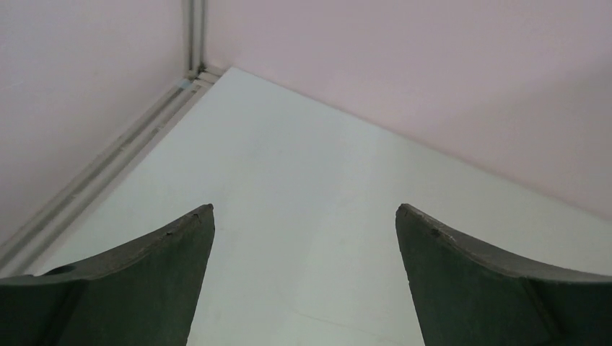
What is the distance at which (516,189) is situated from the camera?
0.609m

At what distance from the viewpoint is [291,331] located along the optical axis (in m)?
0.333

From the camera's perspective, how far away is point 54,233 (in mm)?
338

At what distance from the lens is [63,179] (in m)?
0.388

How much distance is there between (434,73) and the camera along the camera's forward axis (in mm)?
517

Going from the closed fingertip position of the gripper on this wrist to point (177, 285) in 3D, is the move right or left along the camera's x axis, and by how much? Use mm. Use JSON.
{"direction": "left", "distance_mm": 44}

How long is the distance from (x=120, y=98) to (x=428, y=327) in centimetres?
48.0

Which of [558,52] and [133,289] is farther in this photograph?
[558,52]

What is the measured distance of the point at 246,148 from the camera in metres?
0.481

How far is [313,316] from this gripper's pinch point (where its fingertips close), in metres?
0.246

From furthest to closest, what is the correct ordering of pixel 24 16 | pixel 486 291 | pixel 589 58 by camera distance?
pixel 589 58, pixel 24 16, pixel 486 291

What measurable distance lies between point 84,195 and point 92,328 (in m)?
0.386

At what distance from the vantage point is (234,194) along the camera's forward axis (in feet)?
1.390

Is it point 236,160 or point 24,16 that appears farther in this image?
point 236,160

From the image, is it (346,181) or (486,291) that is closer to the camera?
(486,291)

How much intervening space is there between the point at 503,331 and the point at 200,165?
421 mm

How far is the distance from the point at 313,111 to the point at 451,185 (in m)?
0.286

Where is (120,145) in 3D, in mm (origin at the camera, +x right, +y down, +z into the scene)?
(-273, -40, 448)

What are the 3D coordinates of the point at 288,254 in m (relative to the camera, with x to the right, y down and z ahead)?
(-0.025, 0.101, 0.390)

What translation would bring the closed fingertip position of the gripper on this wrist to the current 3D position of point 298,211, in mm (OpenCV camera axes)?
(-12, 34, 285)

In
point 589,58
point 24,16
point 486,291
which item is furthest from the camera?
point 589,58

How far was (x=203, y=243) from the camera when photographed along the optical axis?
5.22 inches

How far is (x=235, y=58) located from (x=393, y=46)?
11.75 inches

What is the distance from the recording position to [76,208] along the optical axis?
0.362 m

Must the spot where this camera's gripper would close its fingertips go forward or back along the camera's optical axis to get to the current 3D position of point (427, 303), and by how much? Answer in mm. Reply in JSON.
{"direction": "back", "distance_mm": 40}

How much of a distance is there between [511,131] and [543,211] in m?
0.178

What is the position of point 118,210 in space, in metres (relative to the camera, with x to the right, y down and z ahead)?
(-0.225, 0.044, 0.366)
